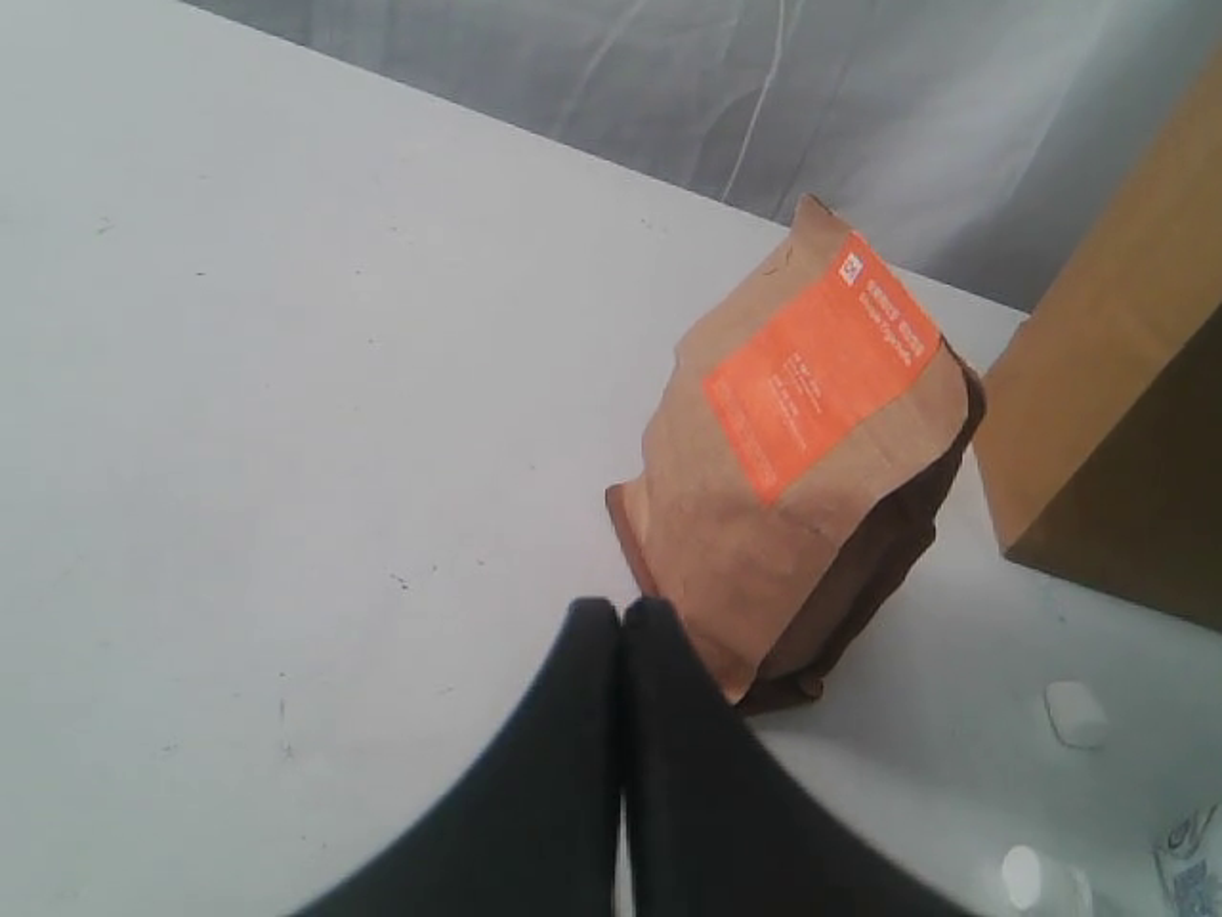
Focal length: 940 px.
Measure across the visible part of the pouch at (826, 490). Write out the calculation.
Physical size ≈ 12.3 cm
Opposite edges: (673, 375), (916, 557)
Size in pixels = sqrt((916 - 673)^2 + (557 - 375)^2) = 304 px
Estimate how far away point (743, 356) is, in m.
0.371
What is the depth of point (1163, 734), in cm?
46.5
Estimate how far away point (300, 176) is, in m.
0.582
